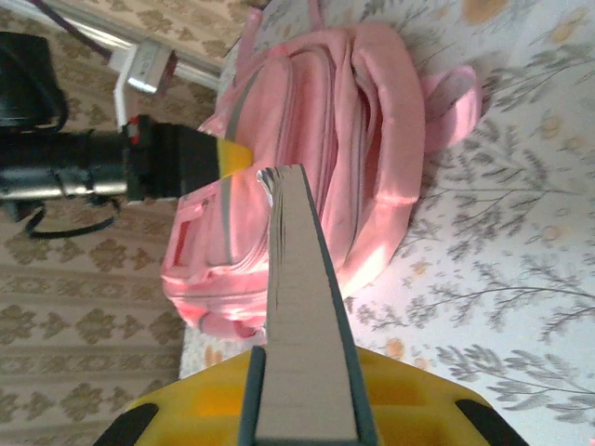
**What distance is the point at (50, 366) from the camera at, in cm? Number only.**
66.6

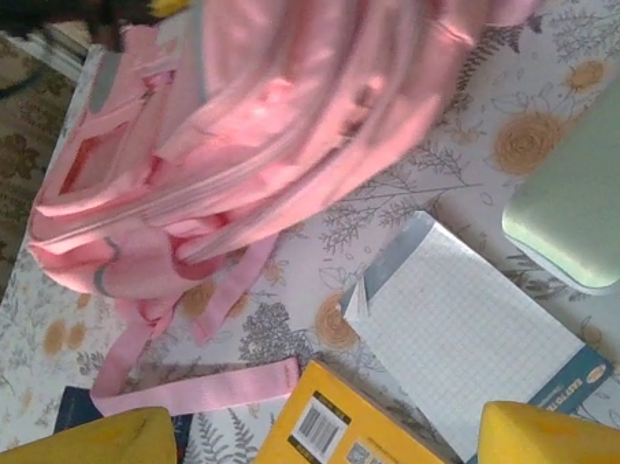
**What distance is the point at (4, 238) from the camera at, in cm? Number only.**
75.0

